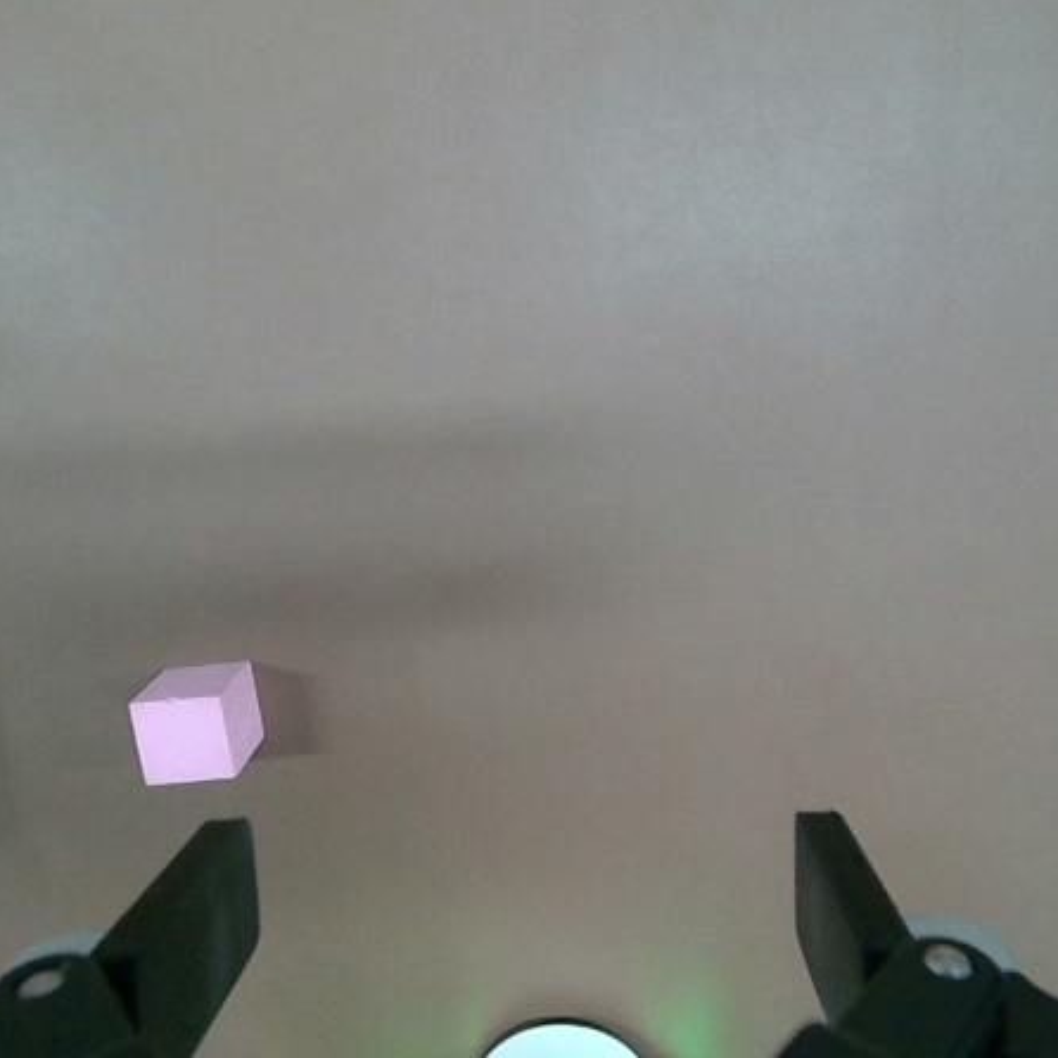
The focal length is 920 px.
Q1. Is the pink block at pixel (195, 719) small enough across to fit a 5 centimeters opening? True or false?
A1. false

